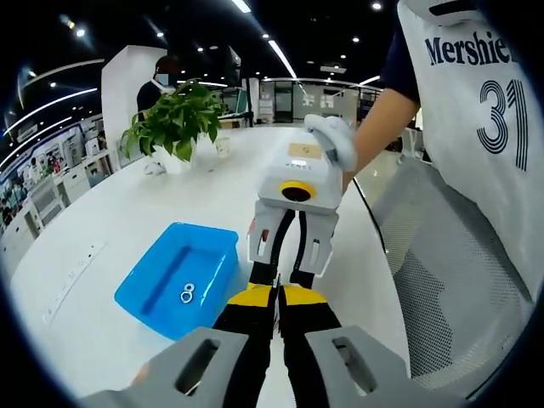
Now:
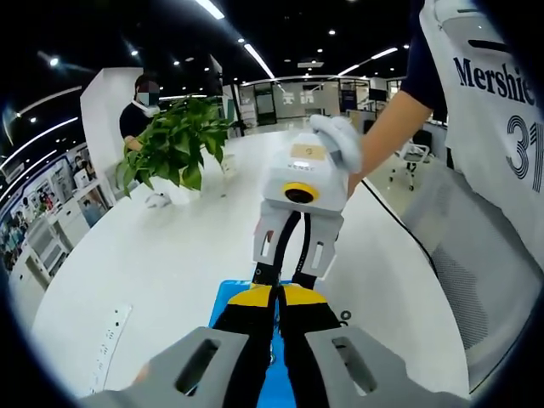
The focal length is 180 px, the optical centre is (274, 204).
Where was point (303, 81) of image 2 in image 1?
[324, 84]
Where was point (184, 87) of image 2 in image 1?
[205, 74]
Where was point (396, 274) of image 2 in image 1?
[343, 258]
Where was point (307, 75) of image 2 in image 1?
[329, 79]
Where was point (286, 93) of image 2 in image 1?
[306, 95]
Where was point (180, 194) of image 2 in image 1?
[174, 164]
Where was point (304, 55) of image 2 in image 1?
[328, 59]
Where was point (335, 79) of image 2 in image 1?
[356, 88]
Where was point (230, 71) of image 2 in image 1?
[253, 65]
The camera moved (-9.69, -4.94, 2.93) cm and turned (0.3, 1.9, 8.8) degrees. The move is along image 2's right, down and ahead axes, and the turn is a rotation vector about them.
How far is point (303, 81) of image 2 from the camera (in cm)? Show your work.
Same point in image 1: (324, 84)
Lens distortion: too large to triangulate
Depth by eye ≈ 501.2 cm
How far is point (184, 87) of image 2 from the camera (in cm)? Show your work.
Same point in image 1: (205, 74)
Lens distortion: too large to triangulate
Depth by eye ≈ 395.7 cm
